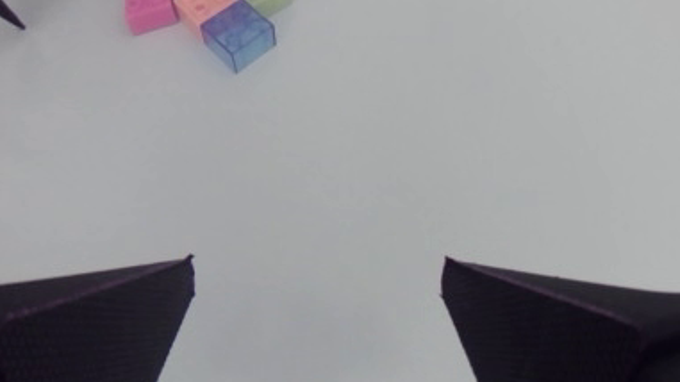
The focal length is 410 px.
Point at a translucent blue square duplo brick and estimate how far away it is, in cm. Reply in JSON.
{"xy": [238, 31], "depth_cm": 21.9}
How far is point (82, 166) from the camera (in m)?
0.204
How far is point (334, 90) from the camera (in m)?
0.227
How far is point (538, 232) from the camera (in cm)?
20.2
